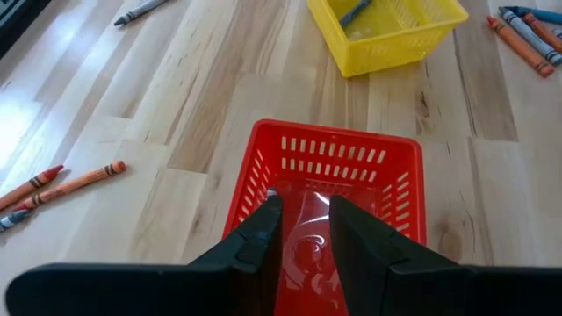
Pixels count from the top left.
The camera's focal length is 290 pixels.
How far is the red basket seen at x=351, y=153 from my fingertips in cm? 11.0 centimeters
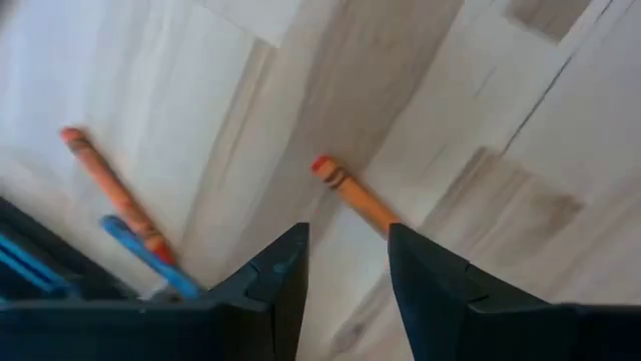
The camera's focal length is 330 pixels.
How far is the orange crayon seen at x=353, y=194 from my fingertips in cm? 3.6 centimeters
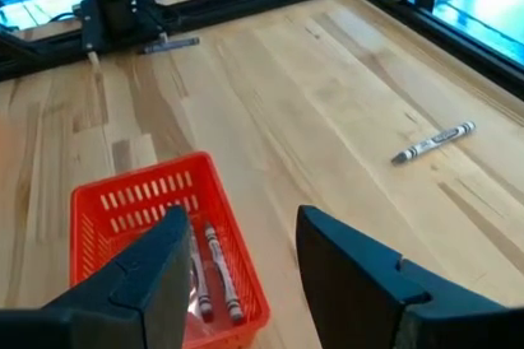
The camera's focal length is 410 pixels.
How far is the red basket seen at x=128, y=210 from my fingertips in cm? 24.8 centimeters
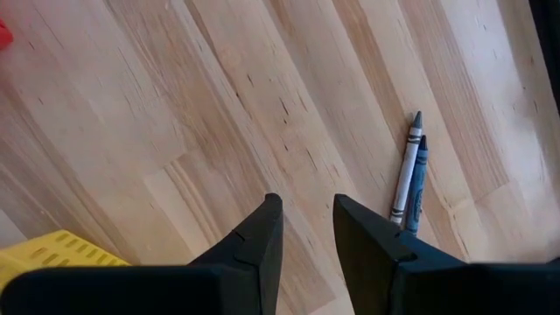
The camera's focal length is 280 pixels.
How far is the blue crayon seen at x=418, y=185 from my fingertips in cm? 15.1 centimeters
